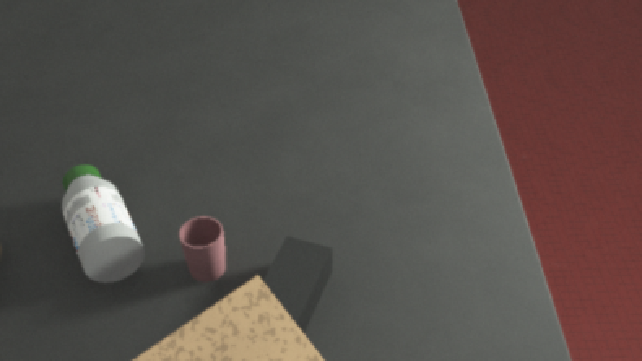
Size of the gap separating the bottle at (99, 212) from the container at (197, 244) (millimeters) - 29 millimetres
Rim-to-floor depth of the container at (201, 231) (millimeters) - 31 millimetres
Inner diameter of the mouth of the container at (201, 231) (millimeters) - 29 millimetres
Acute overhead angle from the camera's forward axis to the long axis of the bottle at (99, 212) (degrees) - 27 degrees
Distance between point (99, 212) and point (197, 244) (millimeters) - 76 millimetres
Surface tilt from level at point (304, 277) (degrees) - 0 degrees
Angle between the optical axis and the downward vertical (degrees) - 48 degrees
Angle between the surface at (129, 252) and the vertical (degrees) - 0 degrees
